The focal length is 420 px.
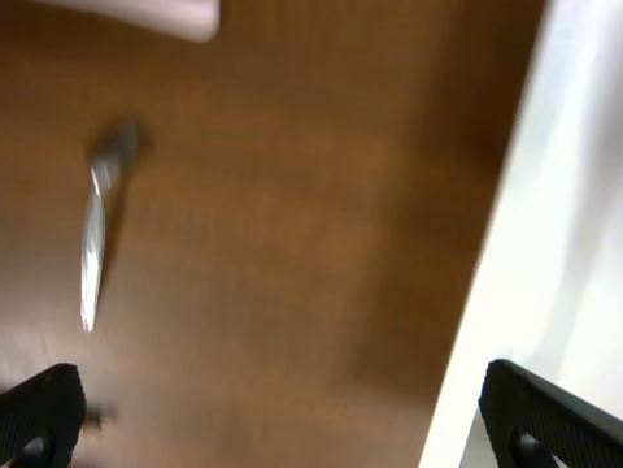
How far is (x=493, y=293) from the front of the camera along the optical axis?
9.66 inches

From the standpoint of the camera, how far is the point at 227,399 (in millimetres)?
252

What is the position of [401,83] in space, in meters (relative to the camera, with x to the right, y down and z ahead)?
(0.053, -0.088, 0.251)

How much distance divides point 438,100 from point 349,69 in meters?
0.06

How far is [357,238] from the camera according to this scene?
0.822 feet

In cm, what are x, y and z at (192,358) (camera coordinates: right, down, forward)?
(-7.3, 7.6, 25.3)

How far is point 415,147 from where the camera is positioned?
9.87 inches

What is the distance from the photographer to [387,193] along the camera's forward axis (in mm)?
250

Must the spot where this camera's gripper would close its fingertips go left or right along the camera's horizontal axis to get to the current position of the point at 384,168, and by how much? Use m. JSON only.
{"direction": "right", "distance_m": 0.049}

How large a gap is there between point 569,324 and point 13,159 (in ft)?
1.14

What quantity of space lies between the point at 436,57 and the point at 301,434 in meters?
0.24

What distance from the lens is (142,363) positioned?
0.832ft

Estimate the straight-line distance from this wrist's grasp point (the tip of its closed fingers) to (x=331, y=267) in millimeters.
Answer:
158

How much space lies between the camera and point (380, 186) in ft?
0.82

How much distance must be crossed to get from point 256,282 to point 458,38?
0.612ft

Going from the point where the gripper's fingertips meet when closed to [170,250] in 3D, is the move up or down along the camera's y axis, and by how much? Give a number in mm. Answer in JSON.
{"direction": "up", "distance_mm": 24}

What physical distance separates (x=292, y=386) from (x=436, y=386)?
8.4cm

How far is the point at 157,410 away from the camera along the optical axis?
253 millimetres

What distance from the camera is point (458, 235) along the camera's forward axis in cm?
24.9

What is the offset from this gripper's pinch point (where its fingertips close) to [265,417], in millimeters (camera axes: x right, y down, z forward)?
(-21, 77, 157)

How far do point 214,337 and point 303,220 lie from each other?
0.09 metres

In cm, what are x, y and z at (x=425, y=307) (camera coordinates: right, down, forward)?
(6.6, 4.3, 24.9)
